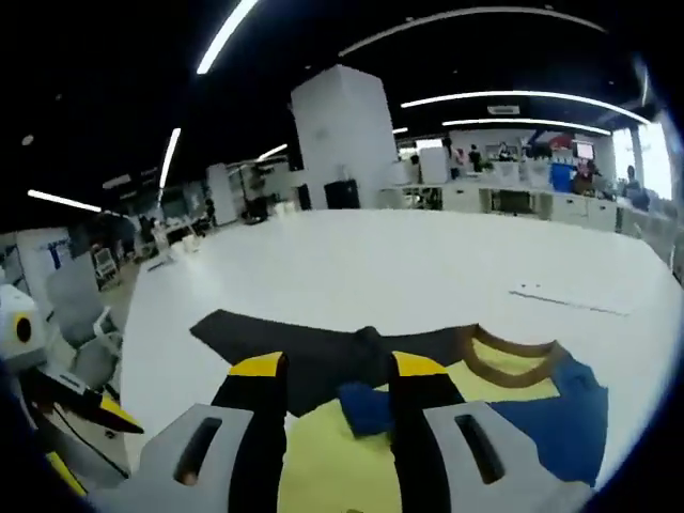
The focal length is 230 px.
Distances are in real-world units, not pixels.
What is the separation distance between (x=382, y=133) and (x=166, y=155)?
184.82 inches

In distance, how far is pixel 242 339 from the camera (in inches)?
12.38

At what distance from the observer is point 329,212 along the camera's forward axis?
1296 mm

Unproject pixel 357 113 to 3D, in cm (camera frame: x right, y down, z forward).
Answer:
(25.4, -186.5, 251.8)

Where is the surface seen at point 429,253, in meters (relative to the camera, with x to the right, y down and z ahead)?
(0.218, -0.008, 0.512)

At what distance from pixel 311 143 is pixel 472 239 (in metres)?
2.979

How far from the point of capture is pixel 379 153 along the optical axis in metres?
2.871

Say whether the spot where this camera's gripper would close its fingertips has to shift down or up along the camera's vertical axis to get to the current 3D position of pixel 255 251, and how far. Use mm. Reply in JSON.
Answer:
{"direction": "up", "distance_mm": 75}

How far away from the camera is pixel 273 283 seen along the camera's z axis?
1.636 ft

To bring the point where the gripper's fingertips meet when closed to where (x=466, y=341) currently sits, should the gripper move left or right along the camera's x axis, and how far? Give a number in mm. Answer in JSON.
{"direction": "right", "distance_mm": 143}

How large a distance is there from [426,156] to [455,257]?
201.2 centimetres

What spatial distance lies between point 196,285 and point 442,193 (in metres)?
2.207

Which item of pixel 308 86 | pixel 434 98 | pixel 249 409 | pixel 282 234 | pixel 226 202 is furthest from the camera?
pixel 226 202

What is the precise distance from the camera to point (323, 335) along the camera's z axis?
30.5 centimetres

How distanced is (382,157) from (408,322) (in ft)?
9.959

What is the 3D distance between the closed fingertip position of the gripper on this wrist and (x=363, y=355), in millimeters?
142

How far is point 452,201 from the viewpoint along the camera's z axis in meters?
2.003

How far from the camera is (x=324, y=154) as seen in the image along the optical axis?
288.0 centimetres

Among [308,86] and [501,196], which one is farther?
[308,86]

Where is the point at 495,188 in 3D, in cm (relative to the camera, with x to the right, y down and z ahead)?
(145.6, -63.5, 165.7)

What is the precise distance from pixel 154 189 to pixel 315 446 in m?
7.447

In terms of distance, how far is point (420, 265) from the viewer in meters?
0.463

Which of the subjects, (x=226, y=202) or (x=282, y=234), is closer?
(x=282, y=234)

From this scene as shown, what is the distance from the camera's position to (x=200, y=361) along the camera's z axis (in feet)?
0.877

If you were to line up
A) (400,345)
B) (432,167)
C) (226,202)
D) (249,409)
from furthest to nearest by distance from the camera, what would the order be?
(226,202) > (432,167) > (400,345) > (249,409)

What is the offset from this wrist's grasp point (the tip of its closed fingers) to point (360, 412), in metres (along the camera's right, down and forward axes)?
(0.009, 0.086, 0.043)

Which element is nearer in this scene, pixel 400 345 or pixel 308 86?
pixel 400 345
